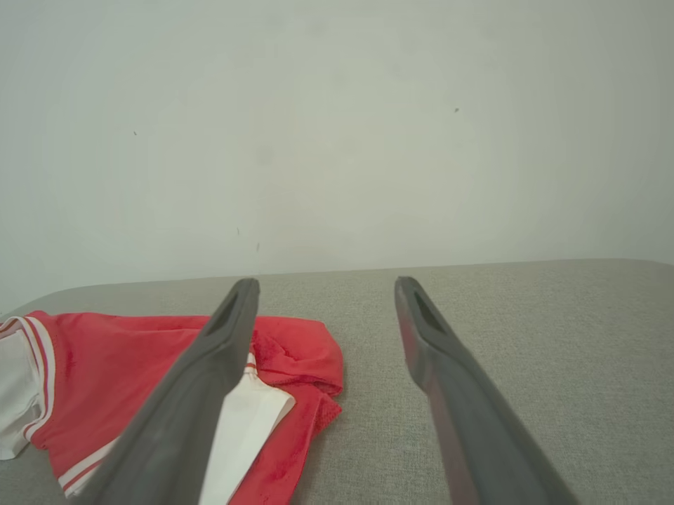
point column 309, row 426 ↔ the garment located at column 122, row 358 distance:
7.3 in
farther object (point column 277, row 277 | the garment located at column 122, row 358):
point column 277, row 277
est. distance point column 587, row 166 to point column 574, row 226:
3.6 in
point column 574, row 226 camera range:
21.4 in
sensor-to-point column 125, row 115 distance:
24.7 in
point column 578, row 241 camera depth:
21.6 in
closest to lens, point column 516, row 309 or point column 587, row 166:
point column 516, row 309
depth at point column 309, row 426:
8.6 in
